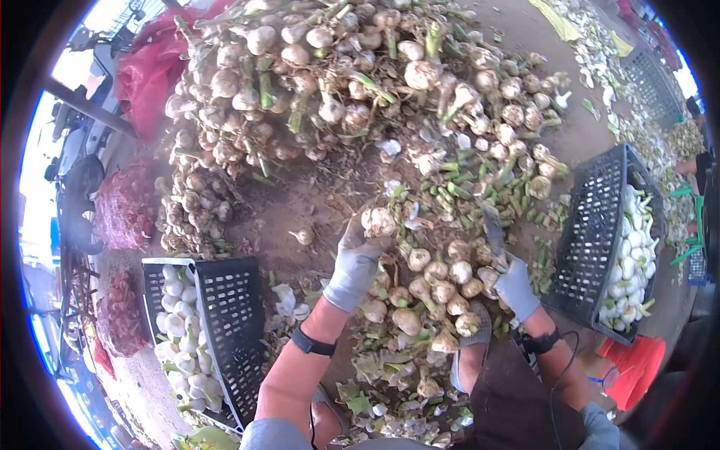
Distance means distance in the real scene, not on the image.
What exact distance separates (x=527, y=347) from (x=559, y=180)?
0.484 meters

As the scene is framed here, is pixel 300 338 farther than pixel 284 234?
No

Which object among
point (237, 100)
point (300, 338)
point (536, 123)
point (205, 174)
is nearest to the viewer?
point (300, 338)

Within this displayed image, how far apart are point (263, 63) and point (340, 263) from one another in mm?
383

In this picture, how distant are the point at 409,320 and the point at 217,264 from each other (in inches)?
16.52

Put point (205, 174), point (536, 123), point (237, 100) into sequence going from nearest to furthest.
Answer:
point (237, 100) < point (536, 123) < point (205, 174)

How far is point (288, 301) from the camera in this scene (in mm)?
508

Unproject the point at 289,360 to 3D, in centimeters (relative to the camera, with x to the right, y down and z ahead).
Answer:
(-12.2, 20.9, 28.5)

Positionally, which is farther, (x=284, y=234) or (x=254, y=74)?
(x=284, y=234)

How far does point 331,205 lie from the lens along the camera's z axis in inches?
21.22

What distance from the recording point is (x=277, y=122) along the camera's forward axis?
0.446 m

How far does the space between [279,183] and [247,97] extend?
0.842 feet

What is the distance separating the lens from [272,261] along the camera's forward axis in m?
0.551

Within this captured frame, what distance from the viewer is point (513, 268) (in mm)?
345

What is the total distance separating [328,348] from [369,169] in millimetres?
395

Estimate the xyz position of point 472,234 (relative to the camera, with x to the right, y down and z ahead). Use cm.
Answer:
(23.8, 3.2, 50.8)

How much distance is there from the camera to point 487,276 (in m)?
0.359

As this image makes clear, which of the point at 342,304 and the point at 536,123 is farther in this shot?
the point at 536,123

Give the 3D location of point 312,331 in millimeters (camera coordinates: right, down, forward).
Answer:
(-87, 164, 312)

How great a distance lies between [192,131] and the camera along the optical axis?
1.294ft

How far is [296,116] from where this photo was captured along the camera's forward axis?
390mm

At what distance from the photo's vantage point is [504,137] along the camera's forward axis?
455 mm

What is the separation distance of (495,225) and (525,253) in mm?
262
